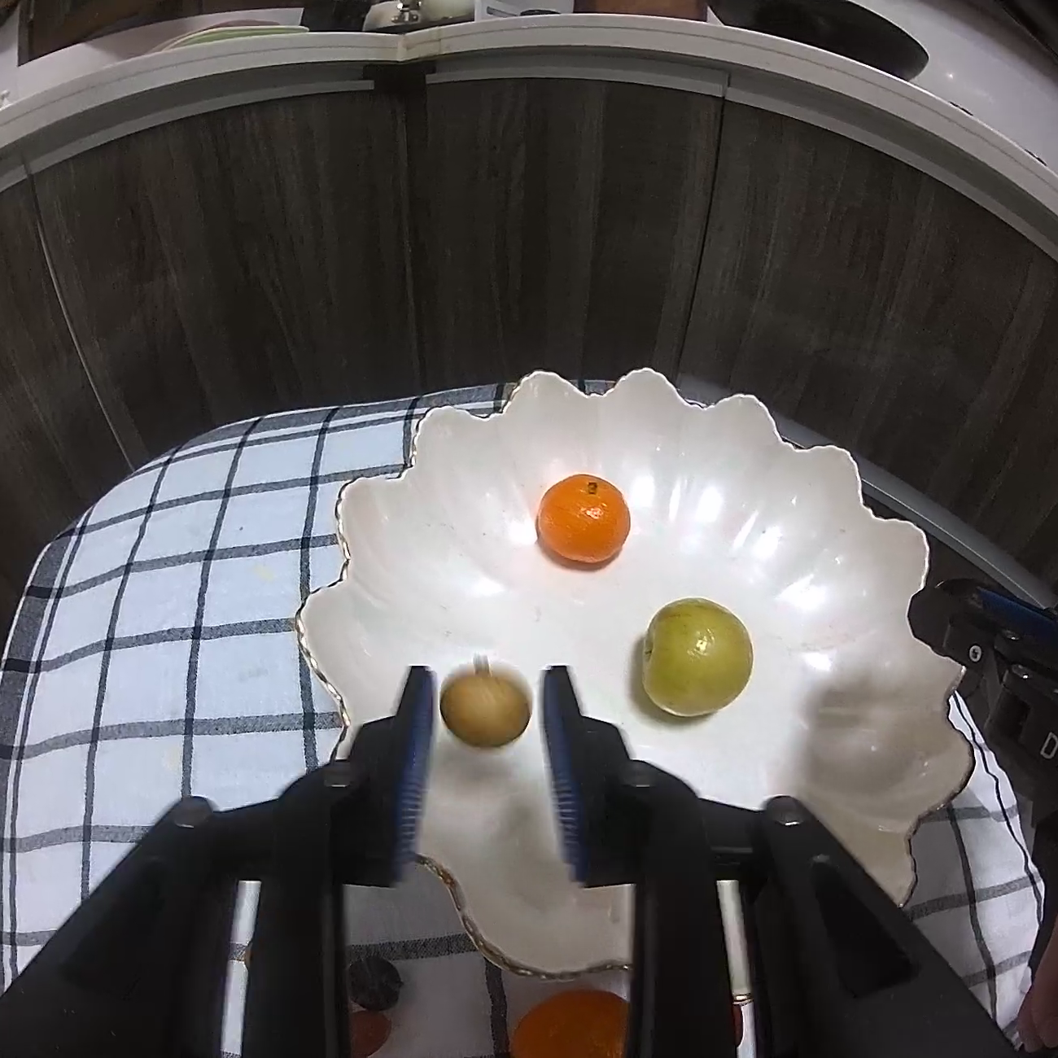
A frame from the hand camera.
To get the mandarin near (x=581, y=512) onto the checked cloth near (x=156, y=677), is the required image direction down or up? down
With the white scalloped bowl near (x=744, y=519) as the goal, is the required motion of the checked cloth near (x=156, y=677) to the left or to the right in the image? right
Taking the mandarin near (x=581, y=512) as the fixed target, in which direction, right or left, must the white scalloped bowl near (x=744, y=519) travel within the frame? left
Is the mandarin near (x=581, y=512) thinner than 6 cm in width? yes
